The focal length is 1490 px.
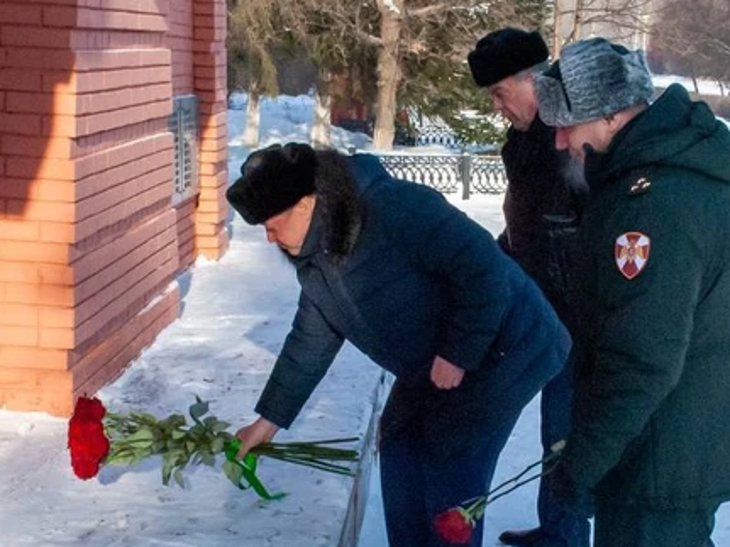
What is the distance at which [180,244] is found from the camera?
29.7 feet

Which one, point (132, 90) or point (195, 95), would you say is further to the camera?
point (195, 95)

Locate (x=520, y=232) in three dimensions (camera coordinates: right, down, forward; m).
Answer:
(0.53, -0.14, 5.03)

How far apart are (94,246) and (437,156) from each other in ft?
50.7

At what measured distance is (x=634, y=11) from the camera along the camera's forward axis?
74.1ft

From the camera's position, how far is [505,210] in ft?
17.0

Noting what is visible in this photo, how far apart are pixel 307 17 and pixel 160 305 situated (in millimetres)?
19711

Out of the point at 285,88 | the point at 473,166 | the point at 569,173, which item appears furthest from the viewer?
the point at 285,88

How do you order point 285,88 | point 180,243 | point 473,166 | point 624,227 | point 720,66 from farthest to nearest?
point 720,66
point 285,88
point 473,166
point 180,243
point 624,227

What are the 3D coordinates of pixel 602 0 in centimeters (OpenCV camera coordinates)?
(408, -470, 2542)

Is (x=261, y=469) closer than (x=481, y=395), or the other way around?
(x=481, y=395)

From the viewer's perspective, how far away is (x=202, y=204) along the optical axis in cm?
959

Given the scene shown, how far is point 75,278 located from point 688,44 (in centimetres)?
5615

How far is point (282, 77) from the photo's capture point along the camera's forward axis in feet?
131

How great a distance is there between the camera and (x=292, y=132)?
1330 inches

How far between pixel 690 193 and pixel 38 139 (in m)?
3.13

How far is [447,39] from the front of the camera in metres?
25.8

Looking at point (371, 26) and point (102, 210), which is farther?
point (371, 26)

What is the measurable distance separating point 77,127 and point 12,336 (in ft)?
2.62

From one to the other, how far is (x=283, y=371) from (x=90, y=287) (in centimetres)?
195

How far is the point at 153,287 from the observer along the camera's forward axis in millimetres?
7164

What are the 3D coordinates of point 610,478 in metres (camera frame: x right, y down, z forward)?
(0.53, 0.44, 3.17)

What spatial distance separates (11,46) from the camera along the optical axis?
5.50 m
